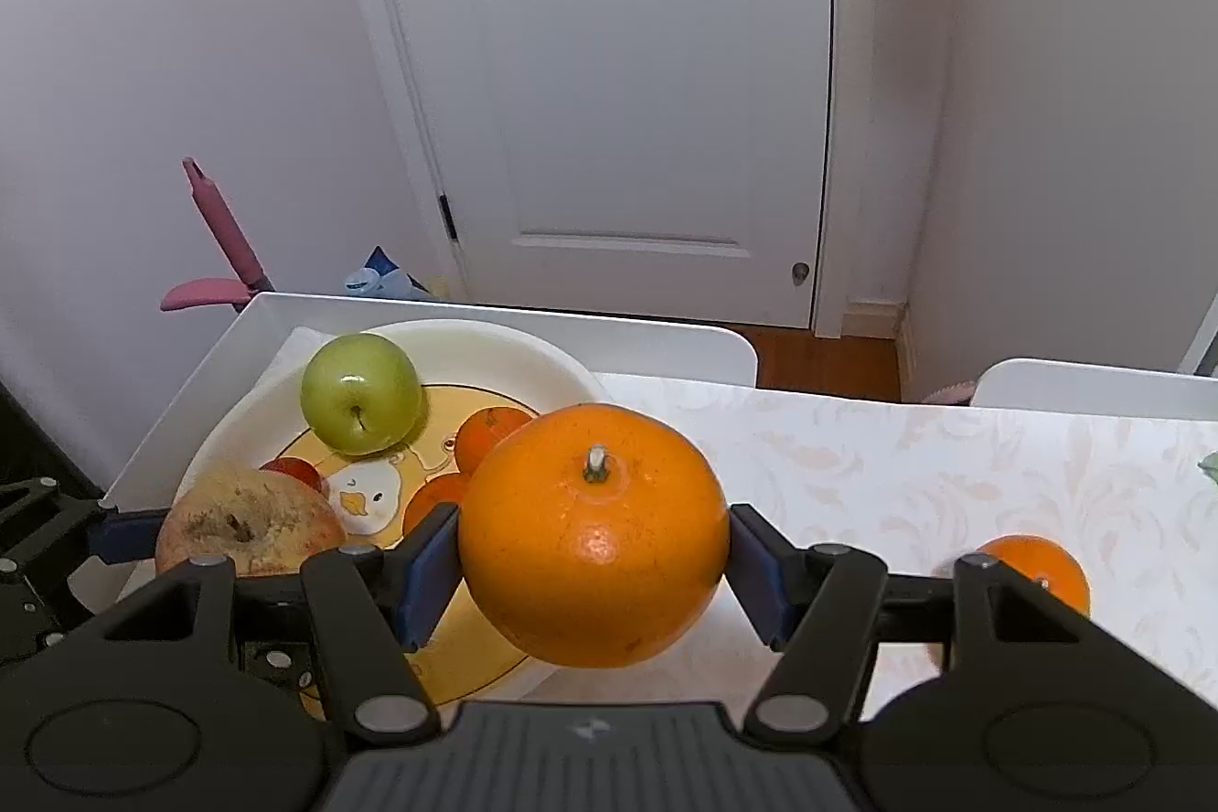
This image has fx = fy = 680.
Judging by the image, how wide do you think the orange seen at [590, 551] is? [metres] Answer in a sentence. A gripper closing on the orange seen at [590, 551] needs an opening of about 0.050 m.
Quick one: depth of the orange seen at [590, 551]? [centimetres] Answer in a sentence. Along the camera's viewing axis, the orange seen at [590, 551] is 11.2 cm out.
